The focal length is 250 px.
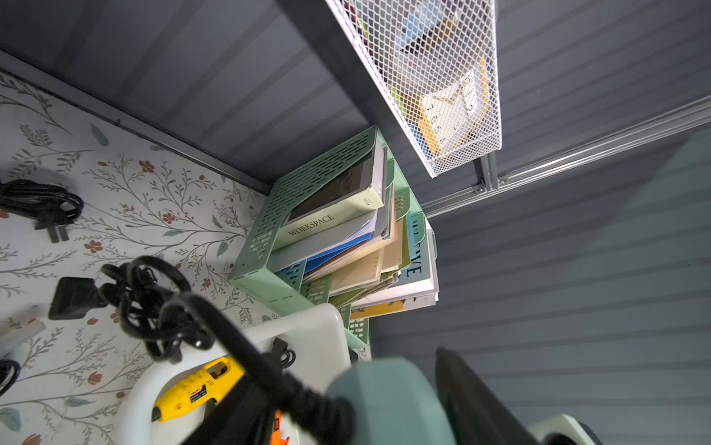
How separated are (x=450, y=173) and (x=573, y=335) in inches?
17.64

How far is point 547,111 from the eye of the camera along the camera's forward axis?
1.644ft

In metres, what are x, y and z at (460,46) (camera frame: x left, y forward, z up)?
(-0.096, 0.228, 0.150)

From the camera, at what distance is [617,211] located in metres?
0.583

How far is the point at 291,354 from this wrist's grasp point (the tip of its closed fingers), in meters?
0.435

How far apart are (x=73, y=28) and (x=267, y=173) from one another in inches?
12.86

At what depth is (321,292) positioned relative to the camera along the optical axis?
52.0cm

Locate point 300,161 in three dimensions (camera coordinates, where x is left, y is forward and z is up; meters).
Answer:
(0.119, 0.546, 0.124)

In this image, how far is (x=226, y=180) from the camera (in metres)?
0.479

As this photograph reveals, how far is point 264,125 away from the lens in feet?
1.473

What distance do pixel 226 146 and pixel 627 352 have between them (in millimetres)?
902

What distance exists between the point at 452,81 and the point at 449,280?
595mm

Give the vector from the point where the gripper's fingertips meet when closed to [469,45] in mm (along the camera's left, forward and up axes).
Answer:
(-104, 132, 201)

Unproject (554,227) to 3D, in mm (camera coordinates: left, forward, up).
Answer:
(-510, 638, -12)

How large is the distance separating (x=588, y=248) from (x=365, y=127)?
0.592 meters

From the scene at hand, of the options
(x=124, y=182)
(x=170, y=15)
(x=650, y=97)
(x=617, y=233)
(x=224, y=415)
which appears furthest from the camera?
(x=617, y=233)

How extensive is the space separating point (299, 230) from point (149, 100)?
289 mm

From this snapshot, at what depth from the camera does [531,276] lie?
636 mm

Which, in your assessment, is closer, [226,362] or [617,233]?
[226,362]

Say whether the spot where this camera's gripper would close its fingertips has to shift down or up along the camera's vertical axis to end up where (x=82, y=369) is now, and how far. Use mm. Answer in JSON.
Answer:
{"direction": "down", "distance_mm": 93}

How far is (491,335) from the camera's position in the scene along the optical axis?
64.8 centimetres

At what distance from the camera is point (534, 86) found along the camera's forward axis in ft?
1.439

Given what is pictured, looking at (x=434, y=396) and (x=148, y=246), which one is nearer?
(x=434, y=396)

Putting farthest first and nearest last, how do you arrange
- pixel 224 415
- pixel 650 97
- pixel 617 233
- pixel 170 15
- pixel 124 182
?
pixel 617 233
pixel 650 97
pixel 124 182
pixel 170 15
pixel 224 415

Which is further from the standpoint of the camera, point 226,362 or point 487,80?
point 226,362

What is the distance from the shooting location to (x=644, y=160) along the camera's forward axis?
0.581m

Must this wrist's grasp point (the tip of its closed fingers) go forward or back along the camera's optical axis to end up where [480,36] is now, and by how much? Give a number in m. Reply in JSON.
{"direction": "forward", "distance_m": 0.122}
